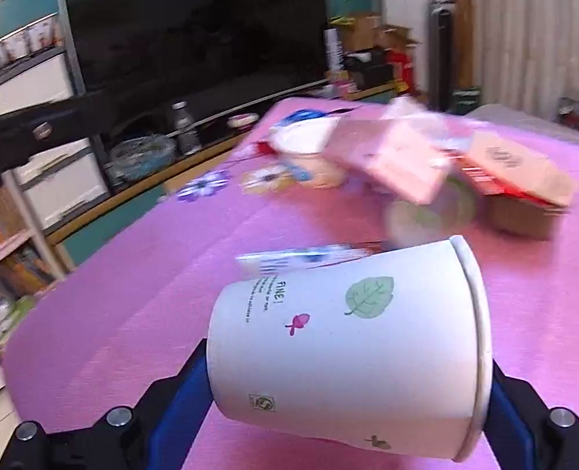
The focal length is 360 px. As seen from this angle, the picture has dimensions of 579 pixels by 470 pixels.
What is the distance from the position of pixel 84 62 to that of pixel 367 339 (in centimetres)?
165.6

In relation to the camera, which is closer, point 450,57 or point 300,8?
point 300,8

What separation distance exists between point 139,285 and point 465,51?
9.198ft

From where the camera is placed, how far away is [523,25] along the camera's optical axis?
1.88 meters

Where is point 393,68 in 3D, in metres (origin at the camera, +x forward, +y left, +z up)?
(2.055, -0.639, 1.092)

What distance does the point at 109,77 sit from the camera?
1330mm

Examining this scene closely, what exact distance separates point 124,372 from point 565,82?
296.7 centimetres

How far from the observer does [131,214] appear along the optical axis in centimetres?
138.1

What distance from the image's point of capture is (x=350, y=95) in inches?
73.61

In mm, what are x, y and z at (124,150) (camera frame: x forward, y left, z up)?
(1431, 736, 373)

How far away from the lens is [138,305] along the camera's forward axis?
0.28m

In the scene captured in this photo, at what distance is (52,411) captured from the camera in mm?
203

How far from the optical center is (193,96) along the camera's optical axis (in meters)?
1.64

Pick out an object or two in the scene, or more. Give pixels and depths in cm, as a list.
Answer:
- white paper cup [343,353]: 9.1 cm

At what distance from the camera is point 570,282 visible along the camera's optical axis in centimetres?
20.8

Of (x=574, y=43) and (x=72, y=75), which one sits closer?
(x=72, y=75)

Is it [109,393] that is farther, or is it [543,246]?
[543,246]

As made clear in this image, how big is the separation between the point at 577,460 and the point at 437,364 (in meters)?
0.04
